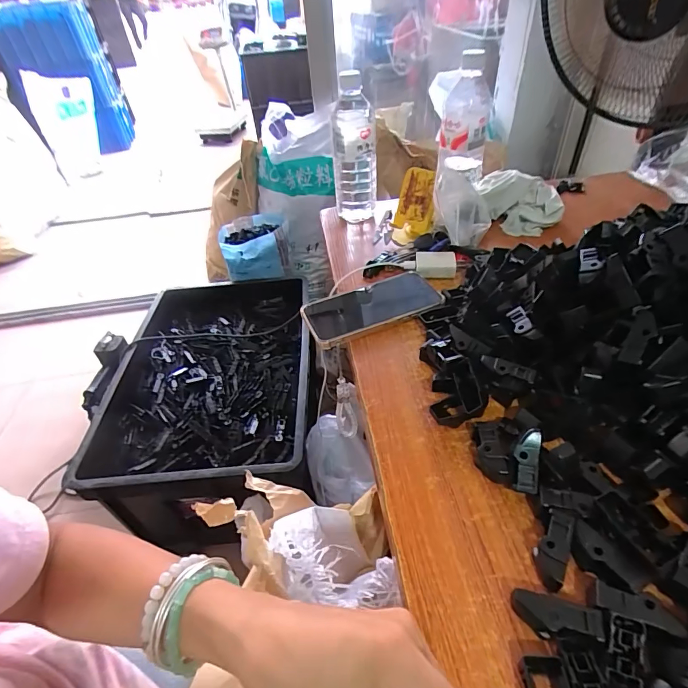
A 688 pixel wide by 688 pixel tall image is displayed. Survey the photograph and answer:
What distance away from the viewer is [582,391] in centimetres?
35.0

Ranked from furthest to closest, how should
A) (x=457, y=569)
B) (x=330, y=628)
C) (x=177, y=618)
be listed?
(x=457, y=569)
(x=177, y=618)
(x=330, y=628)

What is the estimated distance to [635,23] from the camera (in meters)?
0.573

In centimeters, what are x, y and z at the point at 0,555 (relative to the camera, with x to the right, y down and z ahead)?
(-20.5, 12.7, 24.1)

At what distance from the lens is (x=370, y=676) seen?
169 millimetres

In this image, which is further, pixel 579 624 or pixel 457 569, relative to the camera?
pixel 457 569

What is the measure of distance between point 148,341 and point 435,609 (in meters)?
0.912

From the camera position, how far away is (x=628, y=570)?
10.10 inches

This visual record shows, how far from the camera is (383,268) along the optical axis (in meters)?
0.548

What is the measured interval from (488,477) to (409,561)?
0.091 metres

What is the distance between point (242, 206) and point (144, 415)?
2.507 feet

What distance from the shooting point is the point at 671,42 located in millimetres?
657

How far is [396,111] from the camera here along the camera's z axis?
1271 mm

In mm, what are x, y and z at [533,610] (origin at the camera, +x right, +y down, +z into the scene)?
(117, 164, 248)

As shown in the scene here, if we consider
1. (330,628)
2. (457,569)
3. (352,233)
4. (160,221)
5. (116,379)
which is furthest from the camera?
(160,221)

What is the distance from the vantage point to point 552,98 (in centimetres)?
139.0

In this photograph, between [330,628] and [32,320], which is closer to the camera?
[330,628]

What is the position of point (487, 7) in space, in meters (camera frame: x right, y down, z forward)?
(0.376, -0.886, 1.060)

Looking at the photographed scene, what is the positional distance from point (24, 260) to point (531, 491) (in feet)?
8.133

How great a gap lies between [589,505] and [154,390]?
853 mm

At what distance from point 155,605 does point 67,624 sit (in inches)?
3.45

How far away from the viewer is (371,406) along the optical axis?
0.392 m

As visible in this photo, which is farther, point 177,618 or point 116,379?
point 116,379
